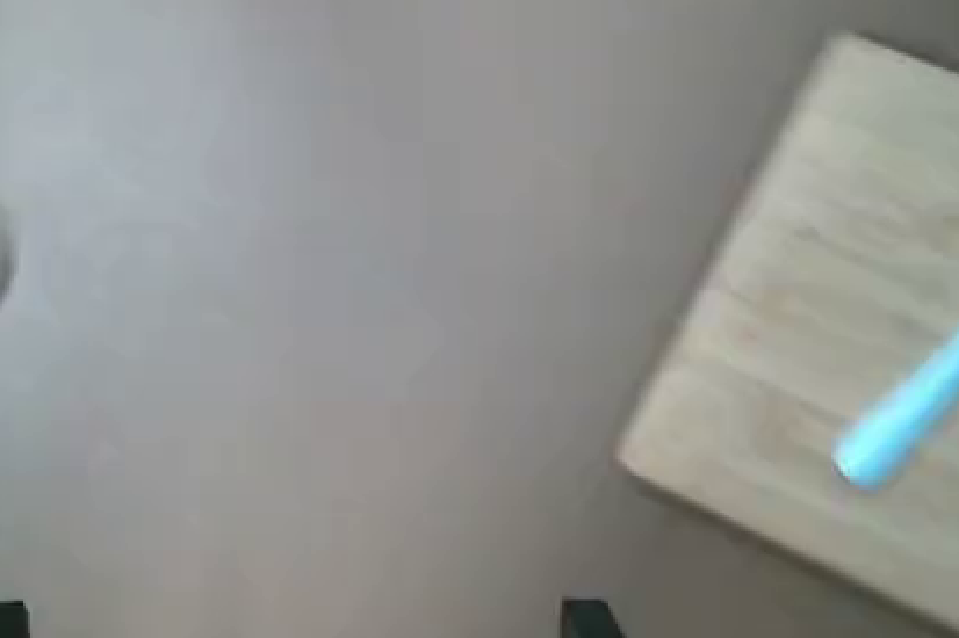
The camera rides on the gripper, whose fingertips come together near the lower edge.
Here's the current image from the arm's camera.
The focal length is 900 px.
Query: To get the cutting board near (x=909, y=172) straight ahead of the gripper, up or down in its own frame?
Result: Shift up.
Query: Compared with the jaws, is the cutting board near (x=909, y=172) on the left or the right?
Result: Right, as far as I can tell.
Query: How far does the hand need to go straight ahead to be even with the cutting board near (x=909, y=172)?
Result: Around 281 millimeters to go.
